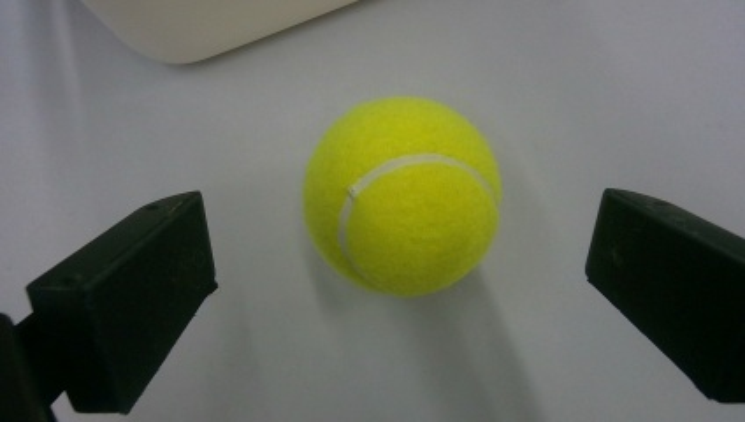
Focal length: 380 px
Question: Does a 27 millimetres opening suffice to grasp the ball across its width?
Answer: No.

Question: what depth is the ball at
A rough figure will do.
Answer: 103 millimetres.

